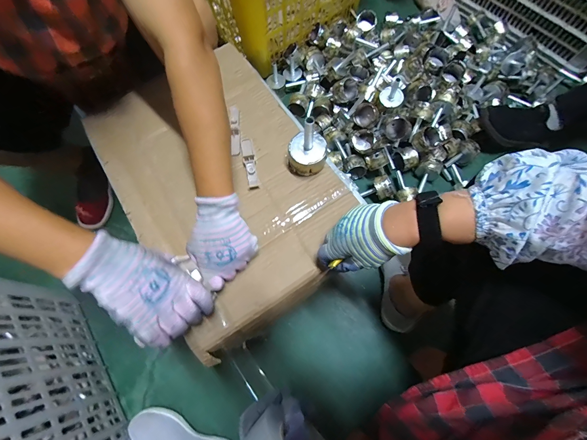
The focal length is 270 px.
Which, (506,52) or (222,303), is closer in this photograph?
(222,303)

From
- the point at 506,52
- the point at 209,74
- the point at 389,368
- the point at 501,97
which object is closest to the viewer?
the point at 209,74

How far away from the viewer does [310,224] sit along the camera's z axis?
0.439 metres

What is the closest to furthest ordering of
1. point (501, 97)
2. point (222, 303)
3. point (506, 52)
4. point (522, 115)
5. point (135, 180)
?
point (222, 303)
point (135, 180)
point (522, 115)
point (501, 97)
point (506, 52)

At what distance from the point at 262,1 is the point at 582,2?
0.925m

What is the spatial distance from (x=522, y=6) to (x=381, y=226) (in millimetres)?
1142

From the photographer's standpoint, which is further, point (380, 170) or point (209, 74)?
point (380, 170)

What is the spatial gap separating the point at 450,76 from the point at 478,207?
0.735 m

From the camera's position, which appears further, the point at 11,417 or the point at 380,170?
the point at 380,170

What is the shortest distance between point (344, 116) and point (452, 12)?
0.632 meters

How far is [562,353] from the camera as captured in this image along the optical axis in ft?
0.981

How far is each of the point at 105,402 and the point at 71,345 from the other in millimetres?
140

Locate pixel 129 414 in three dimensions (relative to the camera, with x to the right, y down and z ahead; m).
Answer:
(-0.369, 0.437, 0.615)

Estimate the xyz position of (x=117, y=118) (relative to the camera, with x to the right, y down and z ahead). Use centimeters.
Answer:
(-34.2, -19.8, 53.3)

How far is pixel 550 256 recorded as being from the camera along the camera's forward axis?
266 mm

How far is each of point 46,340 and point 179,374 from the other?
0.887ft

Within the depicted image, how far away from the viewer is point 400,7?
1.144 meters

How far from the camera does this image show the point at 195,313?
0.332 meters

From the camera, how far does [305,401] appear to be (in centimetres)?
62.4

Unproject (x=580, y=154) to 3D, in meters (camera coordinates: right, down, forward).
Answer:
(0.276, -0.063, 0.264)

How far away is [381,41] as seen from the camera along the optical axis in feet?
2.773

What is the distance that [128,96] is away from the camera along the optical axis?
0.552 m

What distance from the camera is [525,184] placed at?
0.828 ft
